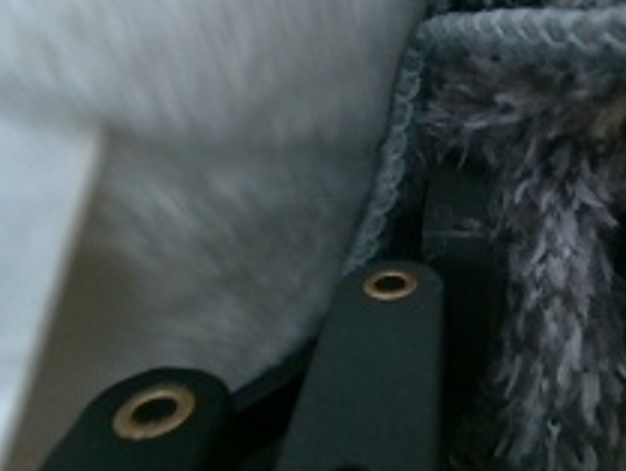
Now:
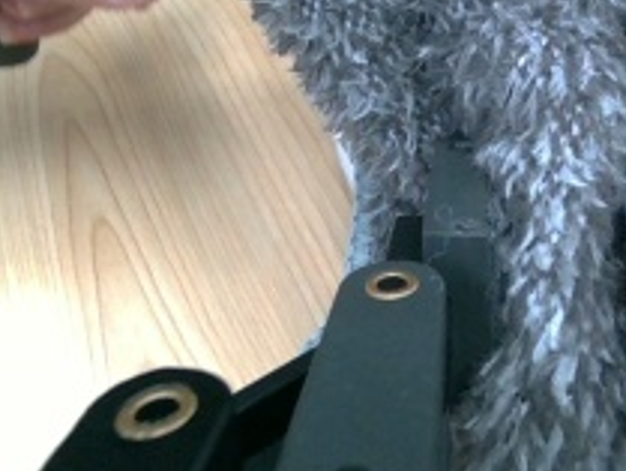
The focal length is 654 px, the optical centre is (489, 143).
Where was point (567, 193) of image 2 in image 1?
moved
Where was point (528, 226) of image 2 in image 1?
moved
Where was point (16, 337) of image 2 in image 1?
out of view
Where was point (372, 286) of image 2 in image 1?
on the gripper
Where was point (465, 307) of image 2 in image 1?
moved
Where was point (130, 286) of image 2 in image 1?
out of view
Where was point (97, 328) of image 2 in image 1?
out of view
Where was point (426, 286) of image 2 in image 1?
on the gripper
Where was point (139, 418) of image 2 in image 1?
on the gripper
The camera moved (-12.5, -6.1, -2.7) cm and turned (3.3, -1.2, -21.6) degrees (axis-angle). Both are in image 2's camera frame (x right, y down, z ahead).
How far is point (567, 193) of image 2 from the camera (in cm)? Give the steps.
Same point in image 1: it moved, so can't triangulate
Depth ≈ 8.3 cm
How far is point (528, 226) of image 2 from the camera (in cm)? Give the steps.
Same point in image 1: it moved, so can't triangulate
Depth ≈ 8.2 cm
